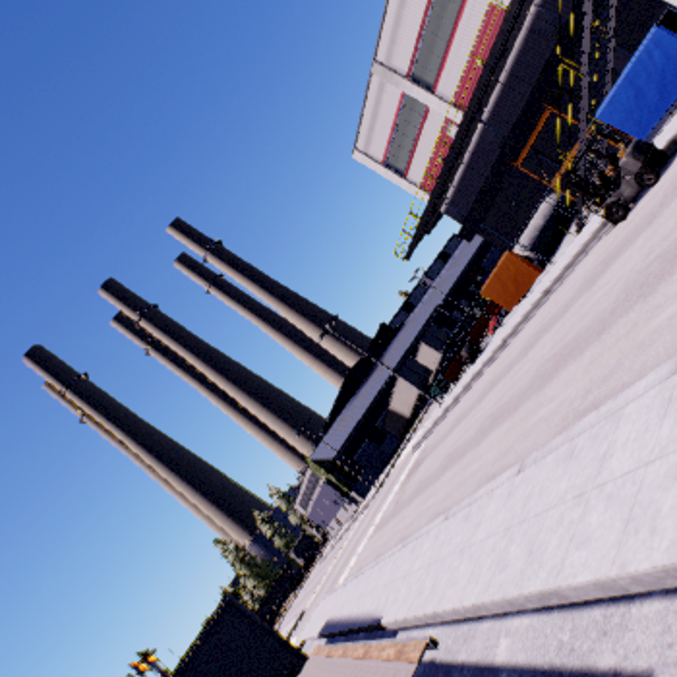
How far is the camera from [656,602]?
5.94m

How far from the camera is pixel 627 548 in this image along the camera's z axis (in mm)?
5926

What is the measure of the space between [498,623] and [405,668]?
14.0 feet

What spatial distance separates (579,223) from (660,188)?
10.5 m

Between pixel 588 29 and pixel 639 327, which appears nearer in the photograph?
pixel 639 327

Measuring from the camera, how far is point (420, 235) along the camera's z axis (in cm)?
4096

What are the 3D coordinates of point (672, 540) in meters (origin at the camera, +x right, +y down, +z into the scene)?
(2.77, 1.62, 5.24)

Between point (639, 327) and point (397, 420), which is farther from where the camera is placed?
point (397, 420)

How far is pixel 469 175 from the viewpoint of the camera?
38.3 m

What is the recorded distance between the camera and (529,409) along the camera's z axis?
15.6 metres

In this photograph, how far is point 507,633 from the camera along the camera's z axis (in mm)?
9153

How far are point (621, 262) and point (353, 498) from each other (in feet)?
226

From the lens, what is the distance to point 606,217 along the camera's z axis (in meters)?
18.5

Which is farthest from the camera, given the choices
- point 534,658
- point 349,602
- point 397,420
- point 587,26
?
point 397,420

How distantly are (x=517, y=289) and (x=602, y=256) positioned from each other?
40.8 feet

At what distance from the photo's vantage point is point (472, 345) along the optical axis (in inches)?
1553

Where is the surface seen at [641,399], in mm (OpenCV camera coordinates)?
(3797, 714, 7679)

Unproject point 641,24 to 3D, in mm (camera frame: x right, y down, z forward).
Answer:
(13620, -14045, 25103)

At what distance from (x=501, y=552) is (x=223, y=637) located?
9.94 m

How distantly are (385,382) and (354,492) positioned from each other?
13.1 metres

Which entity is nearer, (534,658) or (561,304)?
(534,658)

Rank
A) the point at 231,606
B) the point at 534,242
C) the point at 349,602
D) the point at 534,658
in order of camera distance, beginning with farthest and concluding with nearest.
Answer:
1. the point at 534,242
2. the point at 349,602
3. the point at 231,606
4. the point at 534,658

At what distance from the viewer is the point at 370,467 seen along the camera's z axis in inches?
3050
